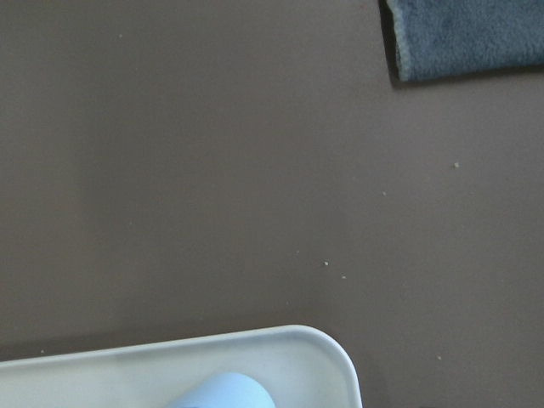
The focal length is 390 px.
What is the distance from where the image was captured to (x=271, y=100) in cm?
25.1

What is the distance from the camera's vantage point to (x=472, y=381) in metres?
0.22

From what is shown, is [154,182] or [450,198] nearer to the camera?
[450,198]

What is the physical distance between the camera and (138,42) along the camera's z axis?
10.44 inches

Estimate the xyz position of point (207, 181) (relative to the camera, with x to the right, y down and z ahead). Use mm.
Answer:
(-42, -14, 252)

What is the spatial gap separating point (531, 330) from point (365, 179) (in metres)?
0.13

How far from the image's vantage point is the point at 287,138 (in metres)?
0.25

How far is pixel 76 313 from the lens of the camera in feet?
0.84

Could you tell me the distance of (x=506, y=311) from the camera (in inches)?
8.81

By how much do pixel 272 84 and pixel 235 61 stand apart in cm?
2.9

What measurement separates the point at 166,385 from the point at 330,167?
168mm

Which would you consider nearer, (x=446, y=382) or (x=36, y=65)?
(x=446, y=382)

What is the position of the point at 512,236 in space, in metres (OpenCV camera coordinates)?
(0.139, 0.020, 0.227)

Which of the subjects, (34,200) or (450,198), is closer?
(450,198)

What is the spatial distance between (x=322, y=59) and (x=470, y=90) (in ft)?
0.30

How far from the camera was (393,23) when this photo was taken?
0.24 metres

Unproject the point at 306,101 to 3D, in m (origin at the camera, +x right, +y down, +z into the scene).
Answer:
(0.021, -0.064, 0.248)

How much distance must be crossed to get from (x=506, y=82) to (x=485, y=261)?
0.351 ft

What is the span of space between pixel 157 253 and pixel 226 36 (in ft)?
0.49

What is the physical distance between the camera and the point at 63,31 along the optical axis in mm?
273

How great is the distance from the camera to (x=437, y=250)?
0.23 meters
